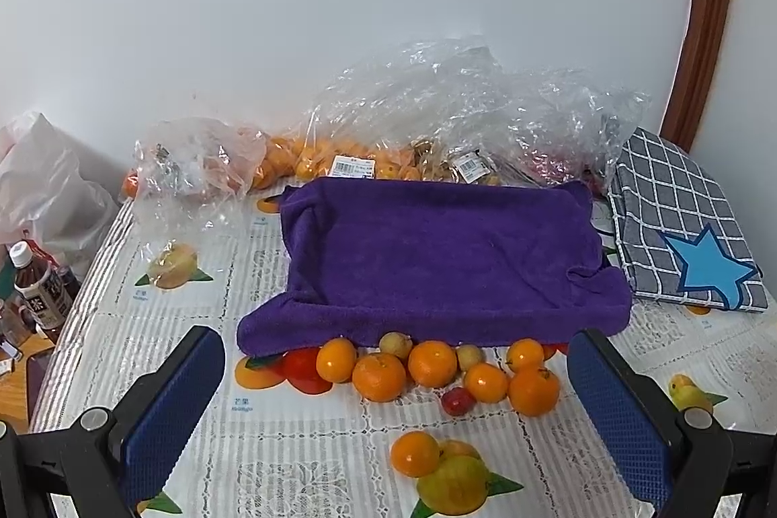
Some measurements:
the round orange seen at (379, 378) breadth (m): 0.042
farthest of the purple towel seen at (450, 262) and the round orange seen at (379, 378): purple towel
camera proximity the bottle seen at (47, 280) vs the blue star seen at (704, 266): bottle
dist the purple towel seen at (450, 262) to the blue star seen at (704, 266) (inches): 13.5
